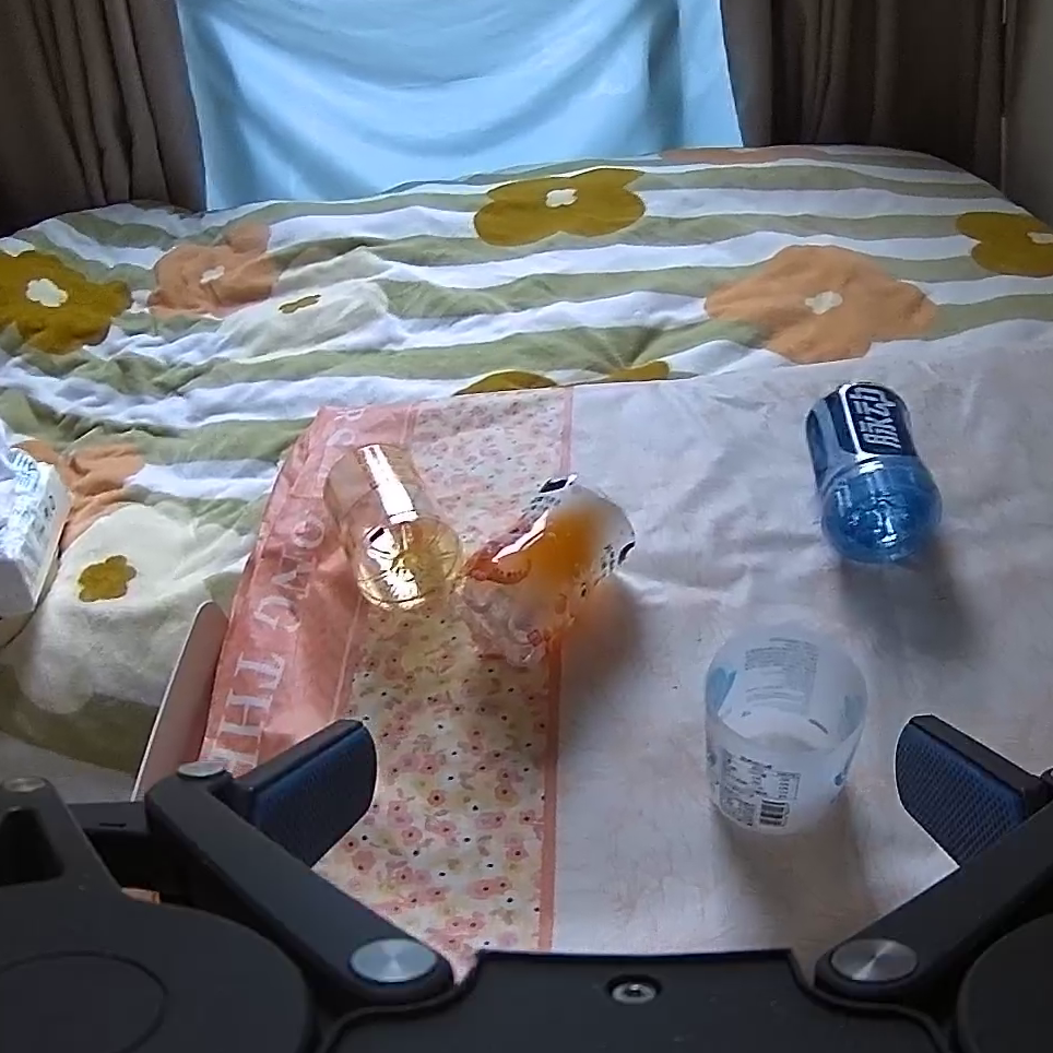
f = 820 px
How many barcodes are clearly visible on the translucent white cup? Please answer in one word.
One
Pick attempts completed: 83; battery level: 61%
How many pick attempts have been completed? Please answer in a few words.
83 pick attempts
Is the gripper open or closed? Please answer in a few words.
The gripper is open.
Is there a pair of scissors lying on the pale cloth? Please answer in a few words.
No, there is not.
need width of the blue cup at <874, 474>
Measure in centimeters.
5.7
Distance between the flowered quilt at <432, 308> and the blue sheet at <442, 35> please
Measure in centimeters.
78.6
